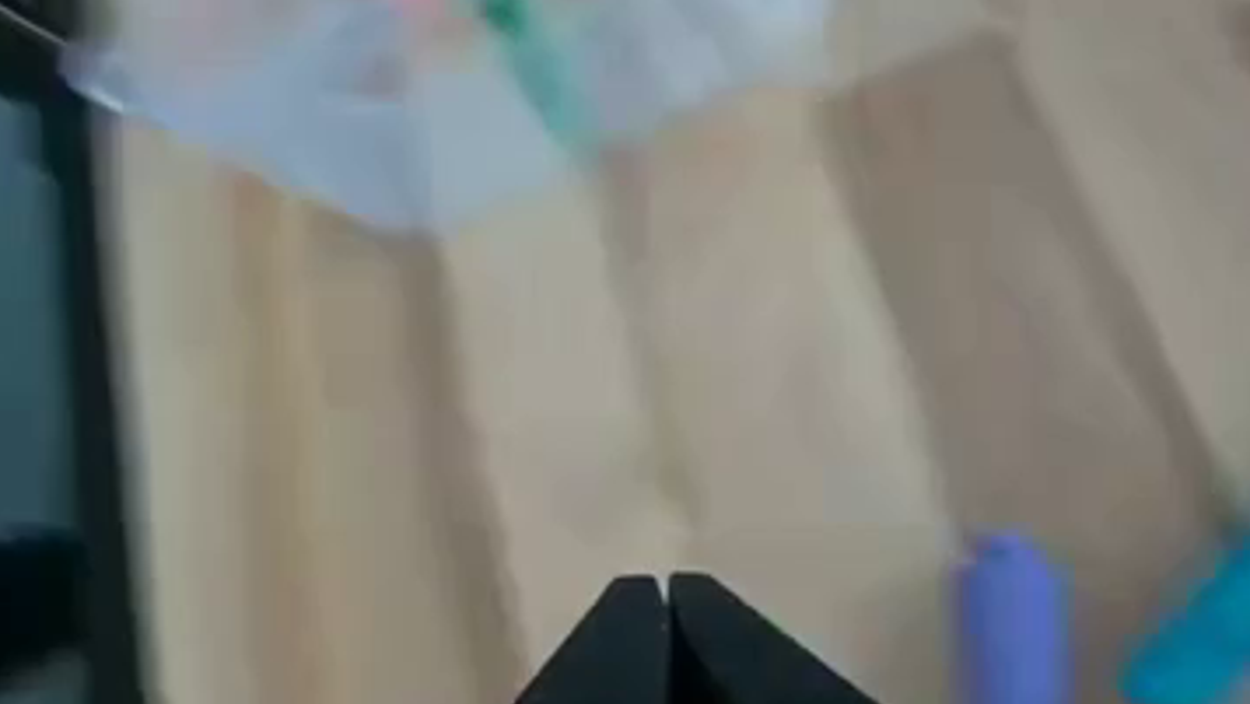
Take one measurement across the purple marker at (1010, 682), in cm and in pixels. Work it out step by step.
Real size ≈ 1.7 cm
Opposite edges: (962, 687), (1071, 678)
Size in the image = √((1071 − 962)² + (687 − 678)²) = 109 px
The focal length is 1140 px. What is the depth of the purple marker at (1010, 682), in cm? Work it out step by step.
Distance from the camera = focal length × real size / size in the image = 1140 × 1.7 / 109 = 17.8 cm
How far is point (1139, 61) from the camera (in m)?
0.214
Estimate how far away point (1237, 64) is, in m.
0.207
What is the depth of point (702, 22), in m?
0.253
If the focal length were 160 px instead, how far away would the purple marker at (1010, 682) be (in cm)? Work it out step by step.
Distance from the camera = focal length × real size / size in the image = 160 × 1.7 / 109 = 2.5 cm
